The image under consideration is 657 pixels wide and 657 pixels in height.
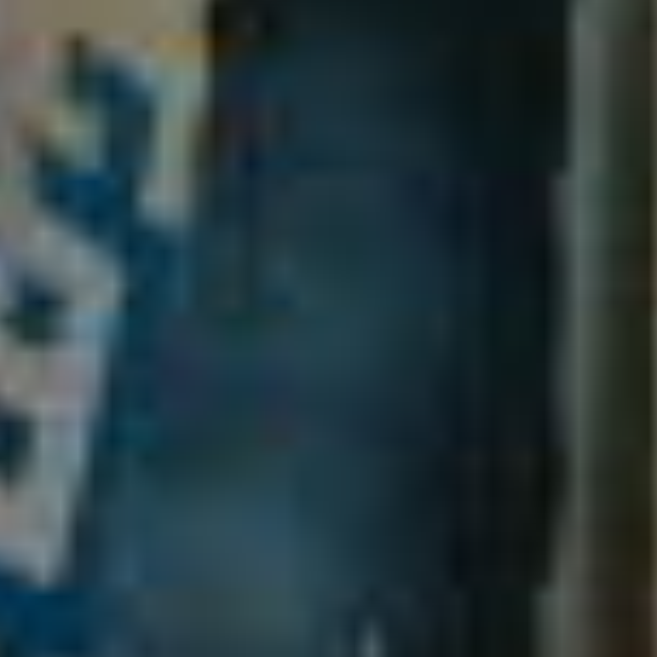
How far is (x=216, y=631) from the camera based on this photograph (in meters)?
0.130

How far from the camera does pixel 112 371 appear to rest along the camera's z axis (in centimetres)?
25.9

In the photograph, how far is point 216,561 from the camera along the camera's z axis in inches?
5.21

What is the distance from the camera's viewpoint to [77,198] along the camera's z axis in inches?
10.32

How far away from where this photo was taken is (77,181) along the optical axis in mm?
263

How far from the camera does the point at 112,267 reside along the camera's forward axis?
0.264m

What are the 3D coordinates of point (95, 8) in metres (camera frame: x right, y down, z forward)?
(-0.035, -0.048, 0.274)

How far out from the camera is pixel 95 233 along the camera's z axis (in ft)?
0.862

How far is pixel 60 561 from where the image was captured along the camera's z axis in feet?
0.802

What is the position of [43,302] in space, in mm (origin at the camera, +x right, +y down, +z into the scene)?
(-39, -4, 253)

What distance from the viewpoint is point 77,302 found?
257mm

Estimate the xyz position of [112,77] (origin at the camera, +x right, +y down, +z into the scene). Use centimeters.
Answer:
(-3.2, -3.8, 27.3)
